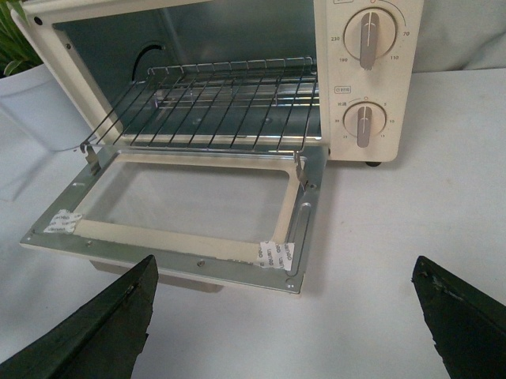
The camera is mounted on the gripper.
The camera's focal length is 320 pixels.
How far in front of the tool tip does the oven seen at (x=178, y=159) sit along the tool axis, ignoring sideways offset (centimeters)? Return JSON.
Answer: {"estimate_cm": 25.4}
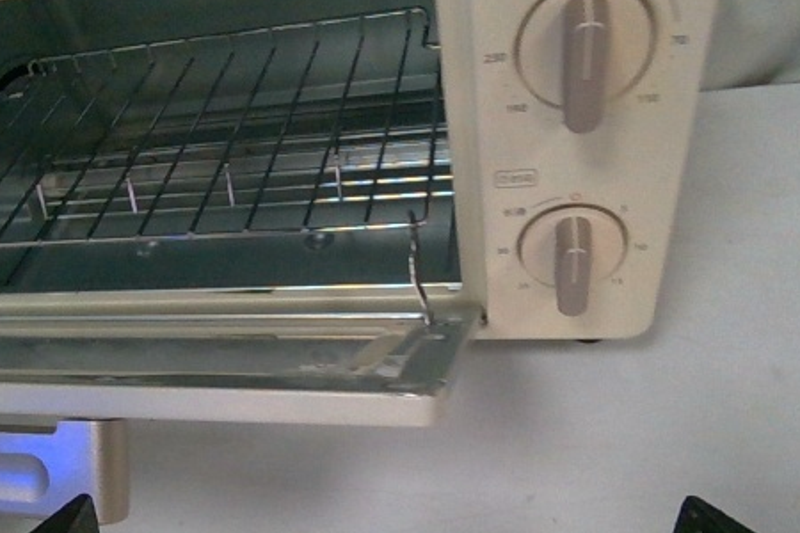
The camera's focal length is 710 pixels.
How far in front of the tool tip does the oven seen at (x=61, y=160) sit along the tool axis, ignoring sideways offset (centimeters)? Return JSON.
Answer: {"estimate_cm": 35.2}
